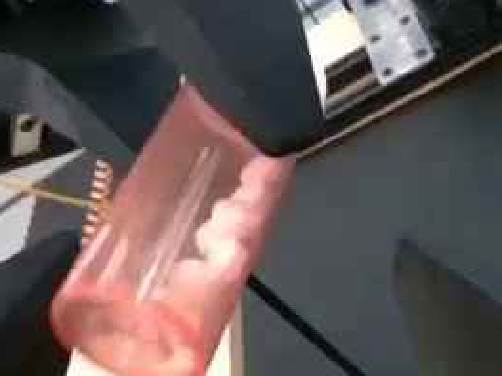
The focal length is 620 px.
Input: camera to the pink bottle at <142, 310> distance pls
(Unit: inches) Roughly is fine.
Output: It's 3 inches away.
